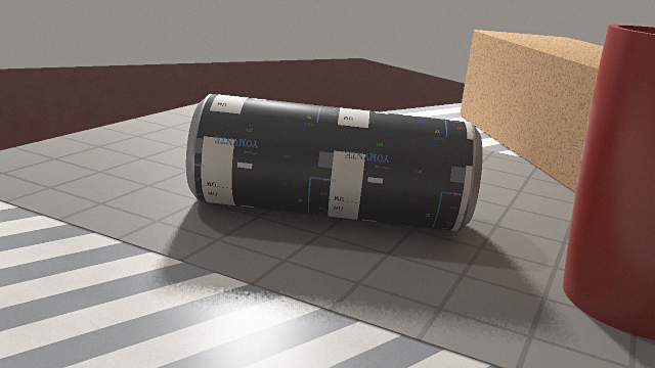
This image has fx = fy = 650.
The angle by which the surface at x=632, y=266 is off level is 85°.
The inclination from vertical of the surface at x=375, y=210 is 32°.
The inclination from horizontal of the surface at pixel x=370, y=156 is 64°.
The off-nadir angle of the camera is 71°.
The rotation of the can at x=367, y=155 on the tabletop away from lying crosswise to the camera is 4°.
